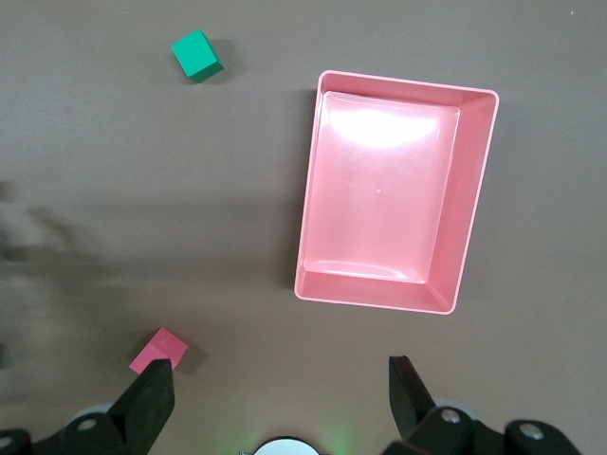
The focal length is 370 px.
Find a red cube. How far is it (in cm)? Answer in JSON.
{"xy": [158, 350], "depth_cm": 62.6}
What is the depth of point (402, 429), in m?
0.13
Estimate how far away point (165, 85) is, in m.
0.58
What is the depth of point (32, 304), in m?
0.67
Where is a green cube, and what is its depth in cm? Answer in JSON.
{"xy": [196, 54], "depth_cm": 52.8}
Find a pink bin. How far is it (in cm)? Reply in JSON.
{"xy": [473, 199], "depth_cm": 52.8}
